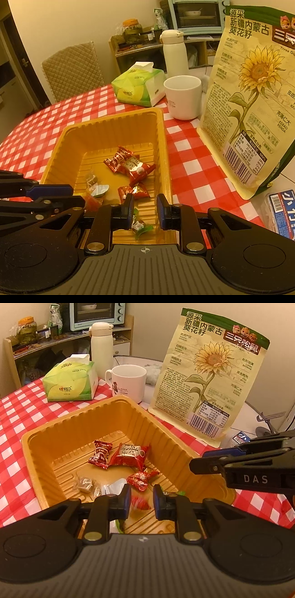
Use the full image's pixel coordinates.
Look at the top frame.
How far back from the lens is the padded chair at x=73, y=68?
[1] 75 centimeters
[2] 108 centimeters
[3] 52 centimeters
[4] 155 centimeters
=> 2
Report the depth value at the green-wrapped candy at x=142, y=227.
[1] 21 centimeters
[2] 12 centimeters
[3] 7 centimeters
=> 1
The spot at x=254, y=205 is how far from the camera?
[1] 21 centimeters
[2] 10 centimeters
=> 1
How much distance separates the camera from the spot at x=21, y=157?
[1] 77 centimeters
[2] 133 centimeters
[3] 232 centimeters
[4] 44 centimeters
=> 4
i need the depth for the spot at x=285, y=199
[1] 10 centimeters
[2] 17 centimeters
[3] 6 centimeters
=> 2
